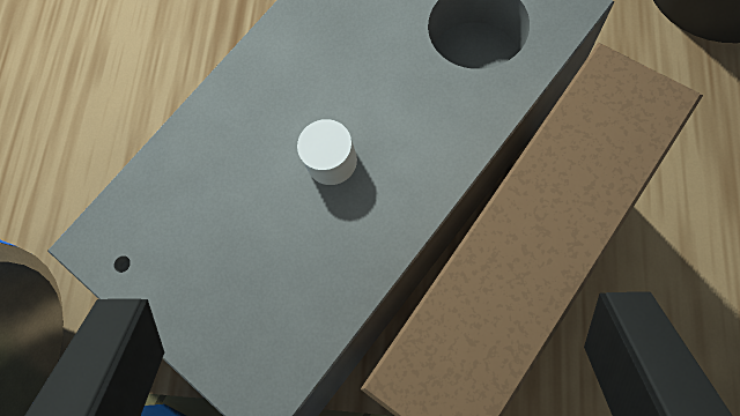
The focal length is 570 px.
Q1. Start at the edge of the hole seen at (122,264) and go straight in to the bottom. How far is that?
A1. about 4 mm

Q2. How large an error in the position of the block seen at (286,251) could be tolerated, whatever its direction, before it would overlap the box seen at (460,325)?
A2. about 7 mm

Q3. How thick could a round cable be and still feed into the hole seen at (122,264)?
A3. about 5 mm

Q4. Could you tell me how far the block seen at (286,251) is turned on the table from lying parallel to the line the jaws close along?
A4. about 51 degrees

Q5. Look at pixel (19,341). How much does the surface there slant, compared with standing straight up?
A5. about 0 degrees

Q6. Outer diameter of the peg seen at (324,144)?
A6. about 15 mm

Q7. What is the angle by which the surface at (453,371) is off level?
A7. about 0 degrees

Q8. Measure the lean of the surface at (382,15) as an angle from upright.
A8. about 90 degrees

